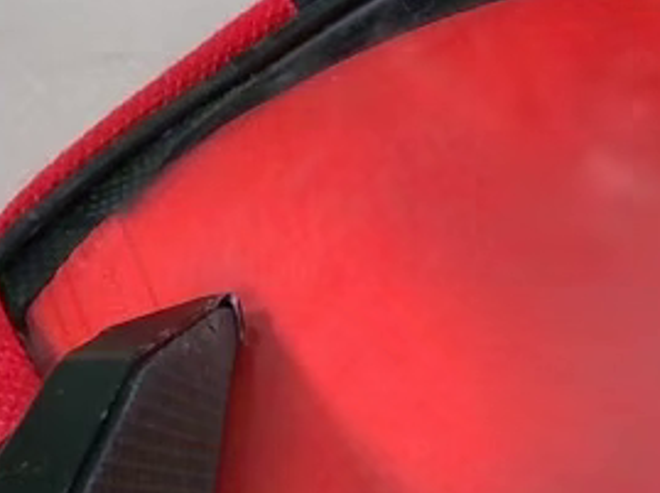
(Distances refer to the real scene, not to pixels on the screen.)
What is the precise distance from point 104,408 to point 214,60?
5.5cm

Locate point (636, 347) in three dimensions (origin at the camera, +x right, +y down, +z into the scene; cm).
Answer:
(3.2, 1.1, 9.9)

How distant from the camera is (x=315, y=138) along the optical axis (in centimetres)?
11.3

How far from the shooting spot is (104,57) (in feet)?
0.465

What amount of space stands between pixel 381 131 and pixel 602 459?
0.146ft

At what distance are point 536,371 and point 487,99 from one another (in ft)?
0.109

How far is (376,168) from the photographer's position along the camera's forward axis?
11.0 cm

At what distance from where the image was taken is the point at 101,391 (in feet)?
0.250

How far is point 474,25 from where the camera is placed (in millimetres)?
116

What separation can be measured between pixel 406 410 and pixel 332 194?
0.026 m

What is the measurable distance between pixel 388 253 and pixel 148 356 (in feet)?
0.111

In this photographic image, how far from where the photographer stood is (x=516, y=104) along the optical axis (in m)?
0.111

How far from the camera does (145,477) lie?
0.076m

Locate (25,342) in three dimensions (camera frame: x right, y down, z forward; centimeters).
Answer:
(-3.1, 1.0, 10.5)

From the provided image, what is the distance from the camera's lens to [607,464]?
0.307ft

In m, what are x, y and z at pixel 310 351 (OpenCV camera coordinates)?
(-0.002, 0.011, 0.102)

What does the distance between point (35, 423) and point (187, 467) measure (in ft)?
0.052

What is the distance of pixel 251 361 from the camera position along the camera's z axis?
102mm
